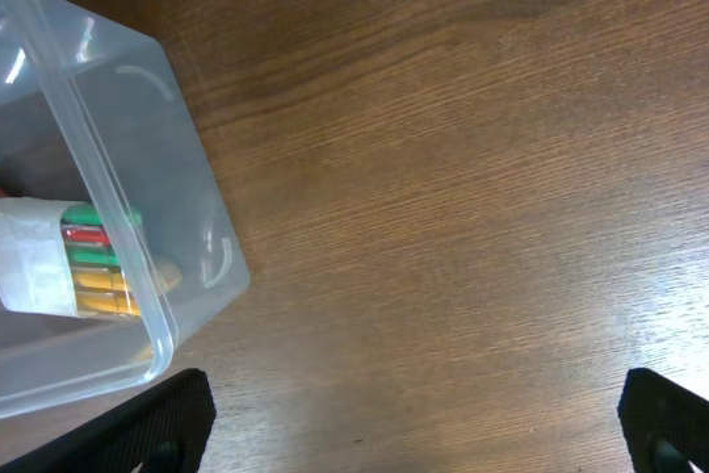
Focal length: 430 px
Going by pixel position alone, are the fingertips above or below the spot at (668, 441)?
Above.

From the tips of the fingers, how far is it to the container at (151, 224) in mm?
About 162 millimeters.

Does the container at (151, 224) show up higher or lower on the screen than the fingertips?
Higher.

